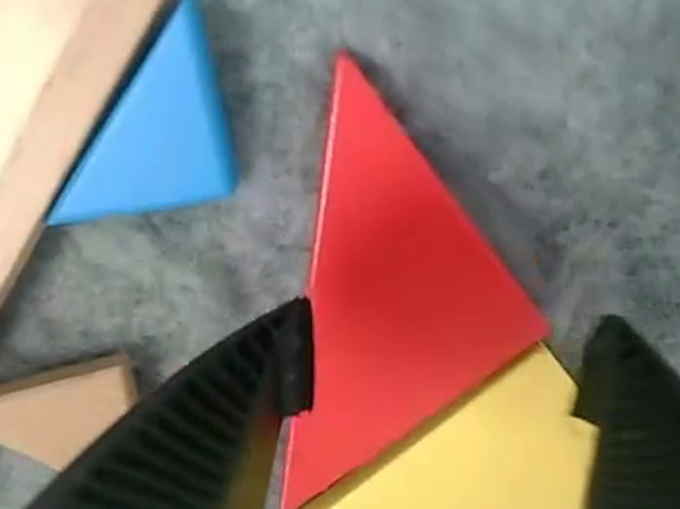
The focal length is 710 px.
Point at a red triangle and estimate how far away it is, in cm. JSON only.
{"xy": [401, 260], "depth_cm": 13.4}
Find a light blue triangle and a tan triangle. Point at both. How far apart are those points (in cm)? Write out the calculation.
Light blue triangle: pixel (154, 133), depth ≈ 12.3 cm
Tan triangle: pixel (45, 411), depth ≈ 13.6 cm
Gap in the image plane ≈ 5.7 cm
Depth gap = 13.6 − 12.3 = 1.3 cm
Total distance = √(gap in the image plane² + depth gap²) = √(5.7² + 1.3²) = 5.8 cm
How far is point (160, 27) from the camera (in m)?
0.12
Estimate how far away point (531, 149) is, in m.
0.14
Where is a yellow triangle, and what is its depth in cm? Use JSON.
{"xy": [482, 481], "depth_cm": 14.9}
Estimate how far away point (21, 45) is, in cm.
12.1
